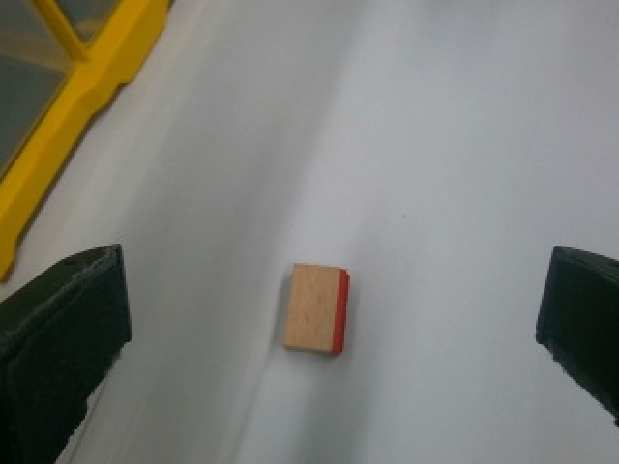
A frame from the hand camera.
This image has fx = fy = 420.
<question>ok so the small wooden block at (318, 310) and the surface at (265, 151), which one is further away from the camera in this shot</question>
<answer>the surface at (265, 151)</answer>
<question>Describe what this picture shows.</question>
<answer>A small wooden block with a red side sits on a pale surface between two dark gripper fingers, with part of a yellow frame in the upper left corner.</answer>
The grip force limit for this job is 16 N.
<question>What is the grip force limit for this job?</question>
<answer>16 N</answer>
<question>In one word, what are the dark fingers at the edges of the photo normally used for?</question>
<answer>Gripping</answer>
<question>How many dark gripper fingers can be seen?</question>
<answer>There are two dark gripper fingers.</answer>
